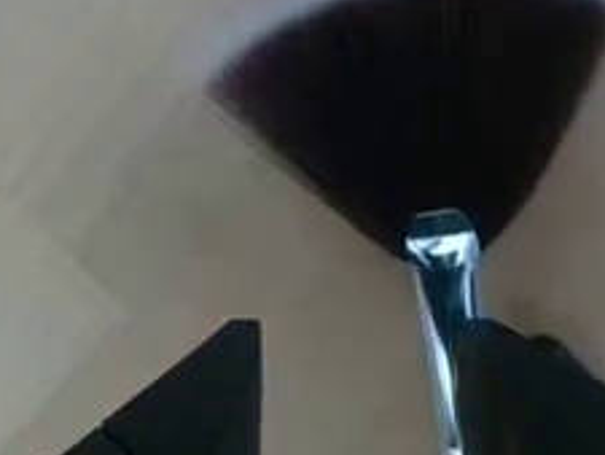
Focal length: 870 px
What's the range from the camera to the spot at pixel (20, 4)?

0.112 m or so.

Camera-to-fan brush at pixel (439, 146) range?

Maybe 0.112 m.

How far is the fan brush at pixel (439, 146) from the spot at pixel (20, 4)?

Just about 0.058 m.

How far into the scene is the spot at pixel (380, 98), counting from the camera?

Approximately 0.111 m.

